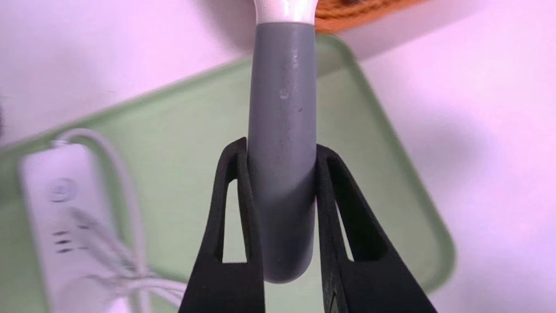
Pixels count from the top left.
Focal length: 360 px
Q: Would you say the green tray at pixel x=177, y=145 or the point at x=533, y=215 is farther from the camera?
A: the point at x=533, y=215
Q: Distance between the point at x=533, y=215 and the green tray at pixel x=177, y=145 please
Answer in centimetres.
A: 37.0 cm
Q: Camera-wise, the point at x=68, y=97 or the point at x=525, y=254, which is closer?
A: the point at x=68, y=97
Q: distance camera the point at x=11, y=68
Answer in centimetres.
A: 30.0 cm
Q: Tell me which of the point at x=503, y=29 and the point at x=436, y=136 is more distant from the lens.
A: the point at x=503, y=29
